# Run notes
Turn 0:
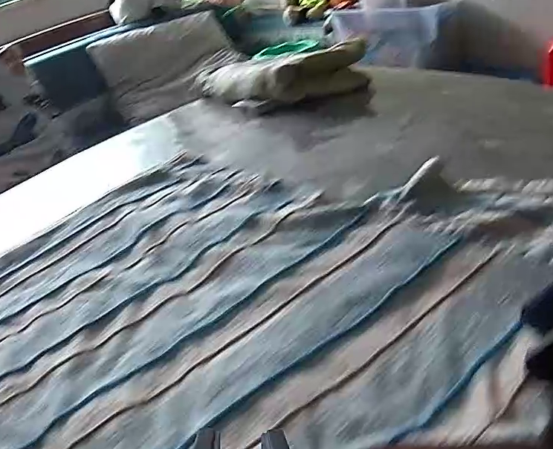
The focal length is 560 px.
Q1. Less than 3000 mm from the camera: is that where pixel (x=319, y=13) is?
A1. yes

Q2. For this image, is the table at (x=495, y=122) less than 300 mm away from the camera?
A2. no

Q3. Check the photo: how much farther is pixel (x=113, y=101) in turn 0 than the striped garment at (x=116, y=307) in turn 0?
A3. Looks like 1780 mm.

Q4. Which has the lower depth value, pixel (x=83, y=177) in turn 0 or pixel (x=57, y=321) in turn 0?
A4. The nearer one is pixel (x=57, y=321) in turn 0.

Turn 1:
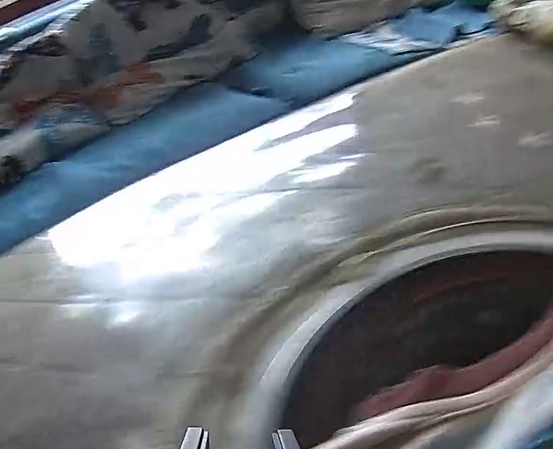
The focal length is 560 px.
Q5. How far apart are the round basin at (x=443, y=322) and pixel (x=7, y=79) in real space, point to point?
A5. Close to 1608 mm.

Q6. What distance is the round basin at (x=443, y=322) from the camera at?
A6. That's 254 mm.

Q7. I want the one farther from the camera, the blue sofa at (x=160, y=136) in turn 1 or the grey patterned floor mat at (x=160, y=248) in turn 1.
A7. The blue sofa is the more distant one.

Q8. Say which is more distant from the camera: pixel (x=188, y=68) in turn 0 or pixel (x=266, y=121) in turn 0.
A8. Pixel (x=188, y=68) in turn 0, it's more distant.

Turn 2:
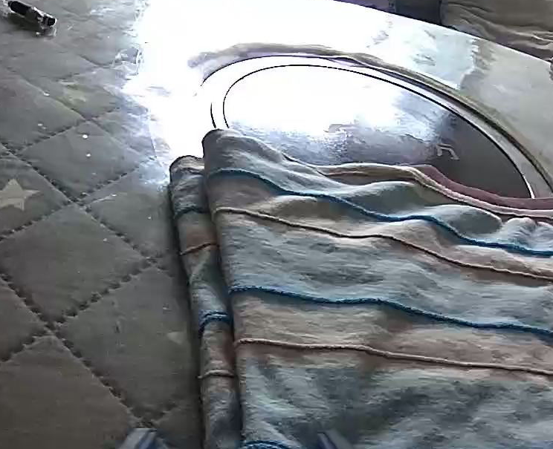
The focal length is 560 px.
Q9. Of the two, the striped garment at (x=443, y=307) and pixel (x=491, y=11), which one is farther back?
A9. Pixel (x=491, y=11) is the farther one.

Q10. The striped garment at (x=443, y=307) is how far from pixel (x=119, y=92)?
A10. Just about 243 mm.

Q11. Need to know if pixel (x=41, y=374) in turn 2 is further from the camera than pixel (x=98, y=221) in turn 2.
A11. no

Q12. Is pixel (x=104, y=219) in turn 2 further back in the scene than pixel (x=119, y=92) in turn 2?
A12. no

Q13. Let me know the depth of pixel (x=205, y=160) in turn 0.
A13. Roughly 515 mm.

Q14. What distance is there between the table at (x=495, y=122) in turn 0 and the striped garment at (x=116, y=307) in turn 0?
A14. About 389 mm, straight-line.

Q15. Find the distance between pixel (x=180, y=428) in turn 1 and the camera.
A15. Around 225 mm.

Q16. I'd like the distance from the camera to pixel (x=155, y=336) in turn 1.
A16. Somewhere near 282 mm.

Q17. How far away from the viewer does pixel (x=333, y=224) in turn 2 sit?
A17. Looks like 251 mm.

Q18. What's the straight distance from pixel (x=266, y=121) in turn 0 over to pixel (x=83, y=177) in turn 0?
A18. It comes to 208 mm.

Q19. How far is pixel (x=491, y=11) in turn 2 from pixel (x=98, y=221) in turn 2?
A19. I'd say 2167 mm.

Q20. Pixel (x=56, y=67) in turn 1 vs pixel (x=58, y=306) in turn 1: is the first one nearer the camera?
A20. no

